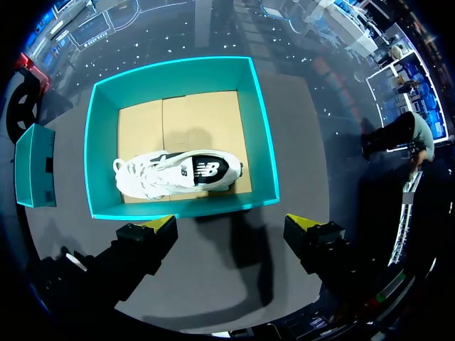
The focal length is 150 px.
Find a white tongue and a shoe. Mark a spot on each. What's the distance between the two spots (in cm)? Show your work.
White tongue: at (180, 174), depth: about 26.2 cm
Shoe: at (157, 174), depth: about 26.5 cm
Difference in the image plane: about 5.1 cm
Depth difference = 26.5 - 26.2 = 0.3 cm
Total distance = sqrt(difference in the image plane^2 + depth difference^2) = sqrt(5.1^2 + 0.3^2) = 5.1 cm
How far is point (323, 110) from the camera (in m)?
0.464
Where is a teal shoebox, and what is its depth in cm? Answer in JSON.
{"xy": [174, 78], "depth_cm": 29.1}
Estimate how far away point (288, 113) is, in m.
0.431
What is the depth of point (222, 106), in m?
0.386
